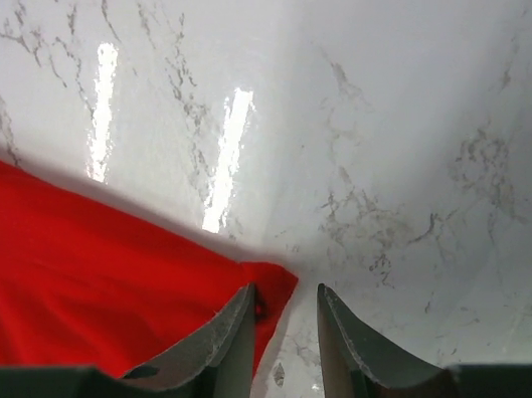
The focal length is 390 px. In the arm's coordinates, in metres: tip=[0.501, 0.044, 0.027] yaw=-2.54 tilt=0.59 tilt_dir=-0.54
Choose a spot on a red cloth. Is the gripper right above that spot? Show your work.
Red cloth: at (78, 283)
Going straight down, the gripper lands at: (293, 284)
Error right in the image: about -0.106 m
Error up in the image: about -0.011 m
Image right, in the arm's axes = (cos(yaw), sin(yaw)) = (cos(-2.54), sin(-2.54)) = (-0.824, -0.566)
Image up, in the arm's axes = (-sin(yaw), cos(yaw)) = (0.566, -0.824)
Move = error right * image right + error up * image up = -0.106 * (-0.824, -0.566) + (-0.011) * (0.566, -0.824) = (0.081, 0.069) m
Goal = tip + move = (0.501, 0.044) + (0.081, 0.069) = (0.582, 0.113) m
Length of the move = sqrt(0.081^2 + 0.069^2) = 0.106 m
Lined up (within 0.02 m)? 0.106 >= 0.02, so no
